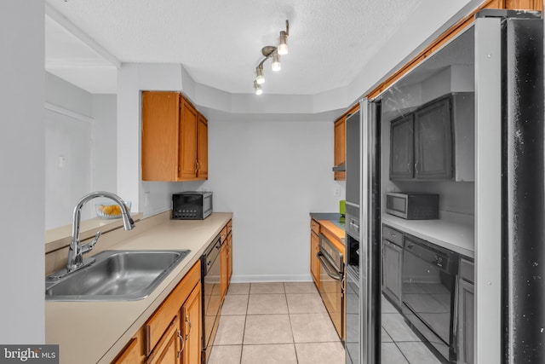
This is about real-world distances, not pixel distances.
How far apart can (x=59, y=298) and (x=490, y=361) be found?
1378mm

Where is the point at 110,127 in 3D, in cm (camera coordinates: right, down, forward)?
(-186, -62, 319)

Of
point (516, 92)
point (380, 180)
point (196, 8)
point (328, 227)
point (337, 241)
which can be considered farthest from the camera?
point (328, 227)

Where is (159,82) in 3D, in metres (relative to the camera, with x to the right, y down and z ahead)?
(-1.01, -0.89, 2.50)

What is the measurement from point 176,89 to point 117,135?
0.66 metres

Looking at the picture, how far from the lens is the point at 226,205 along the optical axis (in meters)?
3.81

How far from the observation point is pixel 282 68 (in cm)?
263

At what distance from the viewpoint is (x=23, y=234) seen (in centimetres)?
47

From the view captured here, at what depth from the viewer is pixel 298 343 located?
2336mm

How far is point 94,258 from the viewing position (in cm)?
166

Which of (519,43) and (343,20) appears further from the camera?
(343,20)

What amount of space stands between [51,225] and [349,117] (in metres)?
2.90

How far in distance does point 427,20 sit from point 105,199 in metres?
3.00

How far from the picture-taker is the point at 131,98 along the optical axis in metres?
2.47

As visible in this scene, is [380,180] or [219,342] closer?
[380,180]

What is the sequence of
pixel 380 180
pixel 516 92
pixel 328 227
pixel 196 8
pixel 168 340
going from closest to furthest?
pixel 516 92 → pixel 380 180 → pixel 168 340 → pixel 196 8 → pixel 328 227

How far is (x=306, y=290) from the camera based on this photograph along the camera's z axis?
3492mm

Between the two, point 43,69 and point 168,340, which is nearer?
point 43,69

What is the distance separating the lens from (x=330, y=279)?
8.33ft

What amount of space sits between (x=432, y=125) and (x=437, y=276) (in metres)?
0.35

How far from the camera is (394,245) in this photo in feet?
2.86

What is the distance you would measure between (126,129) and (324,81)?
6.56 feet

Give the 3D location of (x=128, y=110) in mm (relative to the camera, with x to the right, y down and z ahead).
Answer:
(-1275, -632, 2463)
